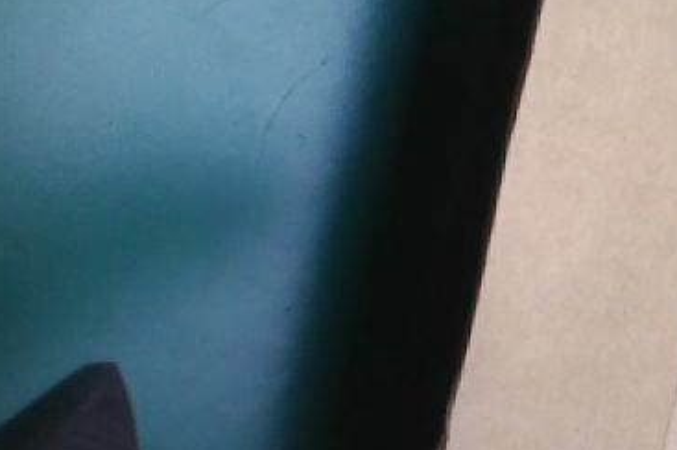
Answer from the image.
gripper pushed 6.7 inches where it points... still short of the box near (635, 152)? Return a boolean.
false
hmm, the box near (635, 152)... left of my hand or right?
The side of the gripper that the box near (635, 152) is on is the right.
